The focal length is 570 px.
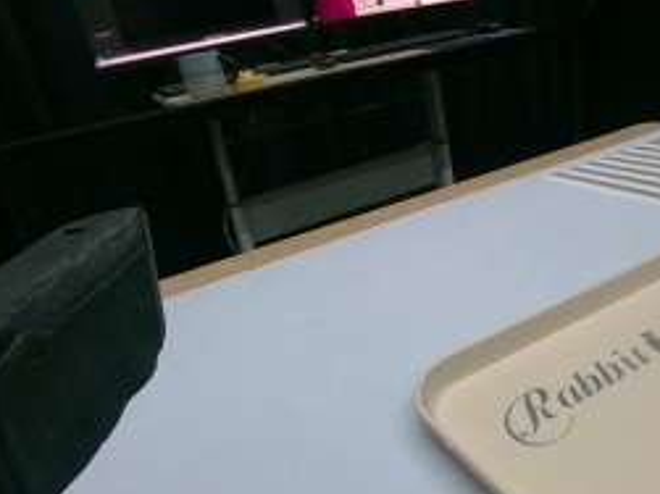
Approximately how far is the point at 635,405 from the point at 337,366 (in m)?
0.157

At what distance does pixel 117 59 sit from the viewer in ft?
5.305

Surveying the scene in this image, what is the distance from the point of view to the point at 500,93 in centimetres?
223.0

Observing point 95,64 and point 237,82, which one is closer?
point 237,82

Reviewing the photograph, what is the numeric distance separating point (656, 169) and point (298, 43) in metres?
1.458

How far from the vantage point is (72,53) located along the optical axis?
1892 mm

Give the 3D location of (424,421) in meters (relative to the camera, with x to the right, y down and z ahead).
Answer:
(0.042, 0.076, 0.245)

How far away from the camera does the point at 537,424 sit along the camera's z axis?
9.45 inches

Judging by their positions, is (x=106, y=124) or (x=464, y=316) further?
(x=106, y=124)

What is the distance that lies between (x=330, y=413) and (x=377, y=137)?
1.921 meters

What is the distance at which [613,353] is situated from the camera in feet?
0.885

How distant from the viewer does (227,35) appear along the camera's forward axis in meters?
1.663

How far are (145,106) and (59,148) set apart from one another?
855mm

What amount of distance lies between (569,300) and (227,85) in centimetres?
120.2

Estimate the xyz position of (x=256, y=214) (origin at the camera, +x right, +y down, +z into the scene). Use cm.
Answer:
(-21.3, -9.8, 173.7)

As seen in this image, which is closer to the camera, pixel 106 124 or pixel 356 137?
pixel 106 124

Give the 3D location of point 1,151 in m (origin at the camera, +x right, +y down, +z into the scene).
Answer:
(-0.615, -0.181, 1.149)

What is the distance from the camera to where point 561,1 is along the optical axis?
2.196 m

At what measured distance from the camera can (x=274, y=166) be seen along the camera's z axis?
2.055 metres

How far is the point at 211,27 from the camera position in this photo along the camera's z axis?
64.96 inches

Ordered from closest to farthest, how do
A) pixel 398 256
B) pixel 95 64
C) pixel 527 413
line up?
pixel 527 413 < pixel 398 256 < pixel 95 64

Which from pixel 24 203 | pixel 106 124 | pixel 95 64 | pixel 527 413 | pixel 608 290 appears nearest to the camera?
pixel 527 413

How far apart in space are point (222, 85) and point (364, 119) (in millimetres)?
840
